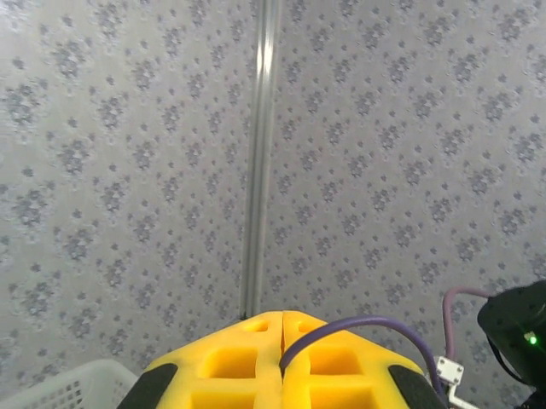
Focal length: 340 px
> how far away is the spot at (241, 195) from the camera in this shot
32.3 in
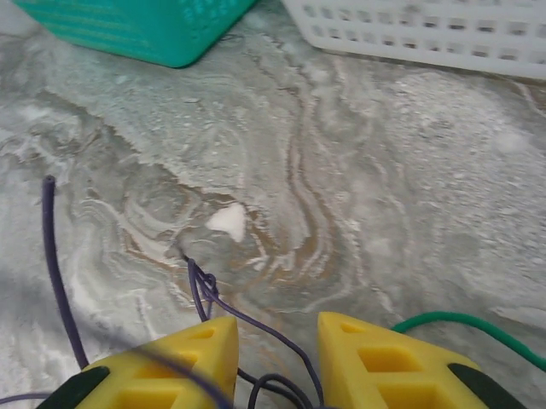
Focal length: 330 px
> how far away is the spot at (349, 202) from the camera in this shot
5.7 in
